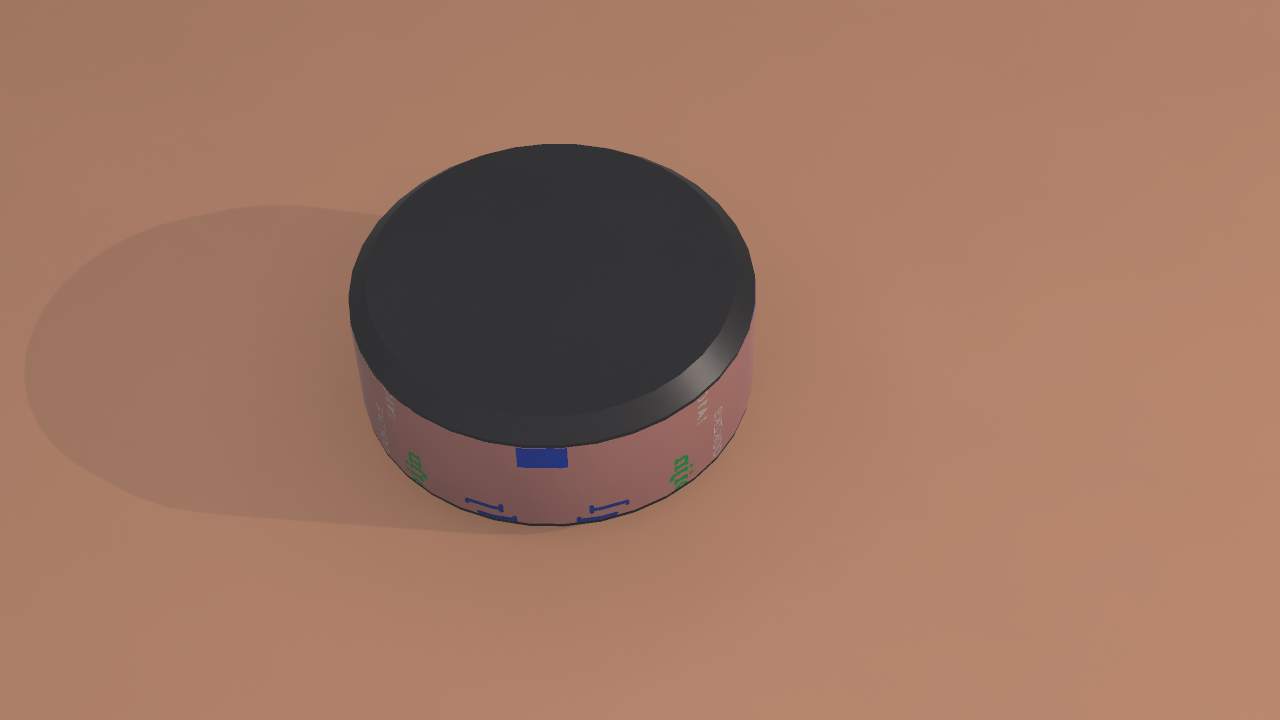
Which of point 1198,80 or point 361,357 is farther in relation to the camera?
point 1198,80

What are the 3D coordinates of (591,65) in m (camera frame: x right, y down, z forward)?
(-0.012, -0.074, 0.531)

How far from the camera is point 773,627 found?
0.42 metres

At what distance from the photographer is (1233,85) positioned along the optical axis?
524mm

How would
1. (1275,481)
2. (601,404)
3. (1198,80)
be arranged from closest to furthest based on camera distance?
(601,404), (1275,481), (1198,80)

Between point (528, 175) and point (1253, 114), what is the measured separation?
186mm

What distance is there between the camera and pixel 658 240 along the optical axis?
1.455 feet

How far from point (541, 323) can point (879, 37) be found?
15.4cm

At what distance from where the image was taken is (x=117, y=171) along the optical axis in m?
0.51

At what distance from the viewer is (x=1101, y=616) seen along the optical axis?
423mm

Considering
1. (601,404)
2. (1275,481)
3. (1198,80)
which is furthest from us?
(1198,80)

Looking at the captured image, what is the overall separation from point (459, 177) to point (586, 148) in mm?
29

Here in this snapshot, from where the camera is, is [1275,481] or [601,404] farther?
[1275,481]

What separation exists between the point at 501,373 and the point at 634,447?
0.099 ft

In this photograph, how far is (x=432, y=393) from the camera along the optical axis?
16.45 inches

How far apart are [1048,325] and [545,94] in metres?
0.14

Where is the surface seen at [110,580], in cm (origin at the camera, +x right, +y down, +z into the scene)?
(-10.8, 4.5, 43.2)

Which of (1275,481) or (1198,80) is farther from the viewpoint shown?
(1198,80)

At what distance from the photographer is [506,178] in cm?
45.6

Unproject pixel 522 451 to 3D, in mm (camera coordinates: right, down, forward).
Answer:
(-23, 18, 415)

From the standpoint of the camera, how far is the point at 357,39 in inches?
21.22

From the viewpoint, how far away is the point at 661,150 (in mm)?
511

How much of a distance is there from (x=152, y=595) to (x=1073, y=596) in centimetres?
18.7
